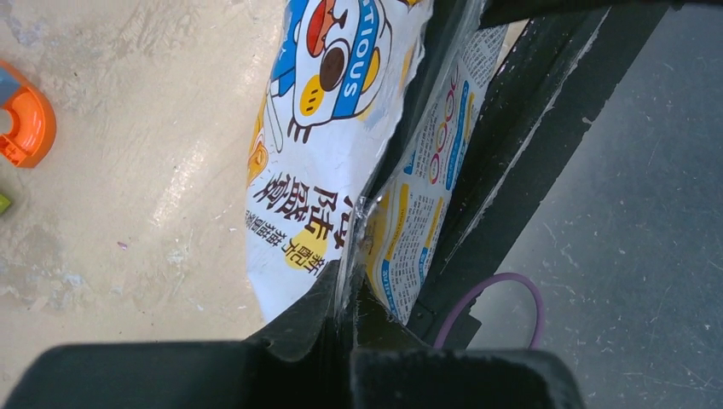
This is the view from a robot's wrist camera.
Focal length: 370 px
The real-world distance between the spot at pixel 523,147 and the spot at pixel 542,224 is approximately 0.083 m.
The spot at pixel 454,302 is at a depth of 0.380 m.
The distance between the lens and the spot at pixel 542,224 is 0.380 m.
